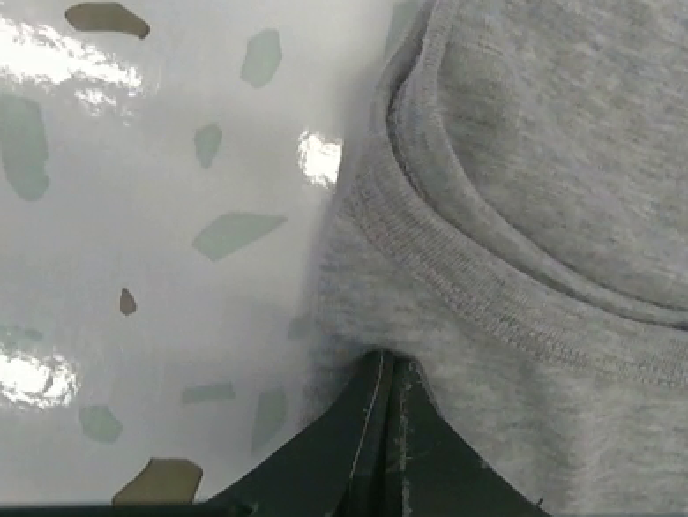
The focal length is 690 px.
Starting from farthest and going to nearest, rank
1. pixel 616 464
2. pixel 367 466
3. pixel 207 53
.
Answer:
1. pixel 616 464
2. pixel 207 53
3. pixel 367 466

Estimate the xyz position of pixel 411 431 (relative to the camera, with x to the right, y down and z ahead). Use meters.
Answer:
(0.010, 0.025, 0.098)

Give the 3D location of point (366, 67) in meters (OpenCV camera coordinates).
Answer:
(0.005, -0.039, 0.141)

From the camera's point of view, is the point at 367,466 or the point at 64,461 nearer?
the point at 367,466

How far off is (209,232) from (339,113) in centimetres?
3.5

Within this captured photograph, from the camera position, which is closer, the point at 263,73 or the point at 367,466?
the point at 367,466

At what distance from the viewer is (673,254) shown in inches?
6.04

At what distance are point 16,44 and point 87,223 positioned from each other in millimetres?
34

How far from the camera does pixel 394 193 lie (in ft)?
0.461

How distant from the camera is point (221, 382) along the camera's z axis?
0.148m

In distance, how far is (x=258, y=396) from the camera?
0.150 metres

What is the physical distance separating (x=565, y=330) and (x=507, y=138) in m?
0.044

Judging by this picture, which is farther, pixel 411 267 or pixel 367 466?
pixel 411 267

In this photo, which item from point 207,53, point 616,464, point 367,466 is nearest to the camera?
point 367,466

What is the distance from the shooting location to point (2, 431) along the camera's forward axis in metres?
0.144

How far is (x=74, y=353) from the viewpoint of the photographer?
0.143 metres

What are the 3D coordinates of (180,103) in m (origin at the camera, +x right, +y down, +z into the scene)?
(-0.031, -0.030, 0.137)

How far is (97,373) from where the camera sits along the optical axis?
14.4cm

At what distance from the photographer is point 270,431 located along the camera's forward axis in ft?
0.497

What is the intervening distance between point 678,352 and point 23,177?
5.68 inches

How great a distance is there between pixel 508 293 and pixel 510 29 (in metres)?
0.056

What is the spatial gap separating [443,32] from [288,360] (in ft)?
0.247

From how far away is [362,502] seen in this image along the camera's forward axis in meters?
0.079
